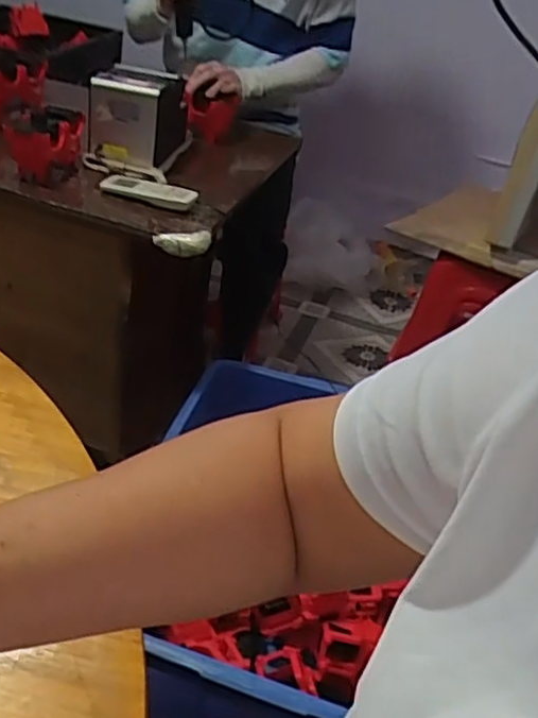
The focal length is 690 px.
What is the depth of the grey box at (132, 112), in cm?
119.1
